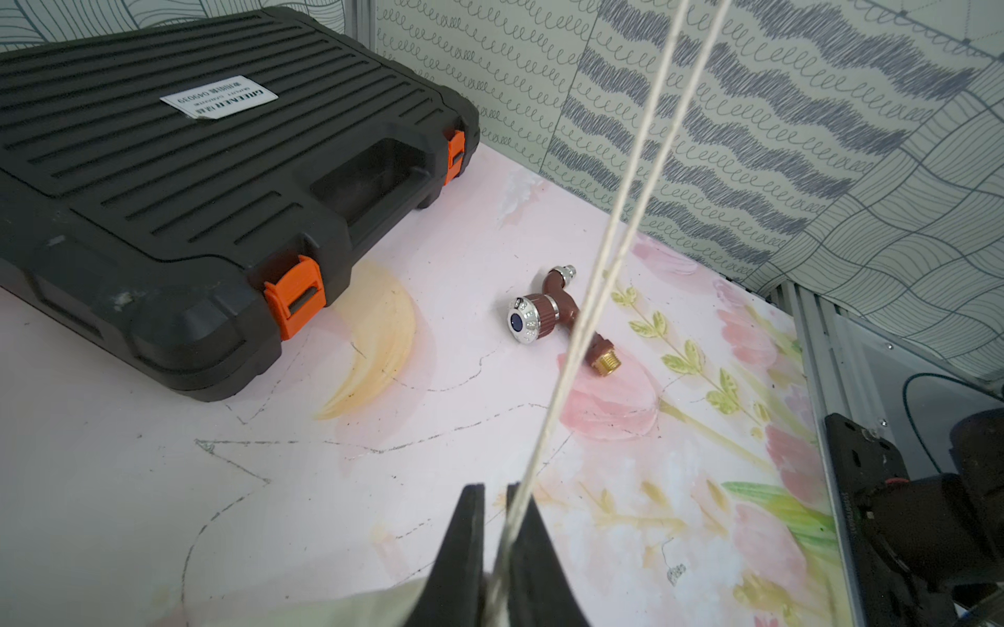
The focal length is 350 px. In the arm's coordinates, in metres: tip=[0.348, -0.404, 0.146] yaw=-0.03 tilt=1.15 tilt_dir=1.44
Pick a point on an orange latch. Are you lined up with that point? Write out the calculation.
Orange latch: pixel (294, 299)
Where the gripper would land if lowered straight down: (440, 557)
Error right in the image ≈ -0.110 m
Error up in the image ≈ 0.123 m
Image right, in the arm's axes = (cos(yaw), sin(yaw)) = (cos(-0.03), sin(-0.03)) = (1.000, -0.030)
Image up, in the arm's axes = (-sin(yaw), cos(yaw)) = (0.030, 1.000)
Move = error right * image right + error up * image up = -0.110 * (1.000, -0.030) + 0.123 * (0.030, 1.000) = (-0.106, 0.126) m
Goal = tip + move = (0.348, -0.404) + (-0.106, 0.126) = (0.242, -0.278) m
Distance to move = sqrt((-0.106)^2 + 0.126^2) = 0.165 m
Lined up (within 0.02 m)? 0.165 >= 0.02, so no
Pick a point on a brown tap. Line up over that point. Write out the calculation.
Brown tap: pixel (545, 310)
Where the gripper would land if lowered straight down: (440, 557)
Error right in the image ≈ 0.071 m
Error up in the image ≈ 0.163 m
Image right, in the arm's axes = (cos(yaw), sin(yaw)) = (cos(-0.03), sin(-0.03)) = (1.000, -0.030)
Image up, in the arm's axes = (-sin(yaw), cos(yaw)) = (0.030, 1.000)
Move = error right * image right + error up * image up = 0.071 * (1.000, -0.030) + 0.163 * (0.030, 1.000) = (0.076, 0.161) m
Goal = tip + move = (0.348, -0.404) + (0.076, 0.161) = (0.424, -0.243) m
Distance to move = sqrt(0.076^2 + 0.161^2) = 0.178 m
Already lined up (within 0.02 m)? 0.178 >= 0.02, so no
